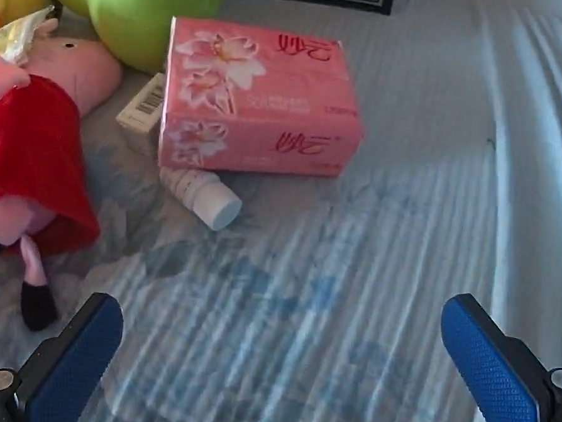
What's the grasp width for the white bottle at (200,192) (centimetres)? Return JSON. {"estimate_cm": 2.6}
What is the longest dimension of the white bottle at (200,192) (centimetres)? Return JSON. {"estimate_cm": 4.6}
